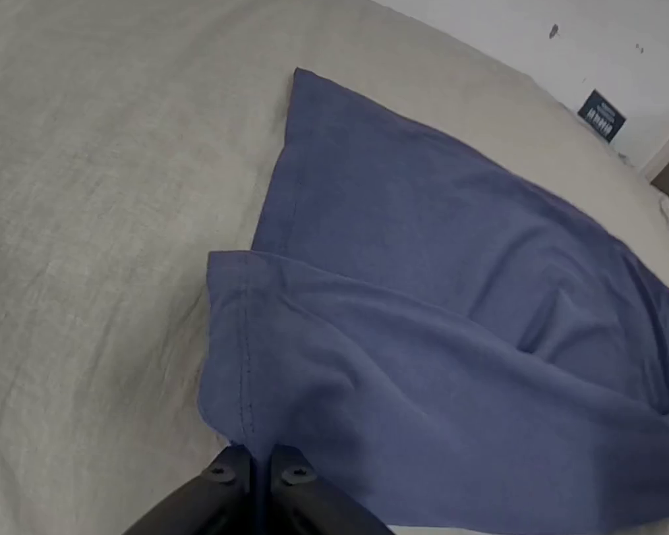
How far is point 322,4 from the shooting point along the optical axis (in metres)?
0.574

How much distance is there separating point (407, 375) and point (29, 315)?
0.200 metres

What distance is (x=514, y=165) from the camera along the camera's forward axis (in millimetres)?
433

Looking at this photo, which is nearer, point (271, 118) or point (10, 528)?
point (10, 528)

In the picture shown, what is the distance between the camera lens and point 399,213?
0.275 m

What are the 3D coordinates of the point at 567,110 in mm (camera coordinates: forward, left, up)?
(932, -712, 462)

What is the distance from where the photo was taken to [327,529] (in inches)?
2.55

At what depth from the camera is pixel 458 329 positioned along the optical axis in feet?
0.720

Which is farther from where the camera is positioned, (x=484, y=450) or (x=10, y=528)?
(x=484, y=450)

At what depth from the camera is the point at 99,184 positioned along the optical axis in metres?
0.193

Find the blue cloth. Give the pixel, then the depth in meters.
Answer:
[415,341], 0.209 meters

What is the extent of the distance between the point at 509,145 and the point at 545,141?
0.172 meters

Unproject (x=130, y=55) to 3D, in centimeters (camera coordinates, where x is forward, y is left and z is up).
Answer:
(27.4, 17.8, 20.2)

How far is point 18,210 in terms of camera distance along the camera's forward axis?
161mm

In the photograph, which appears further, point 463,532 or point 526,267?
point 526,267

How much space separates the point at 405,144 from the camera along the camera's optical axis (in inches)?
12.99

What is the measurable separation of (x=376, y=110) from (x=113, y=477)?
14.10 inches

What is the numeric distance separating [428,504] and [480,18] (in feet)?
3.654
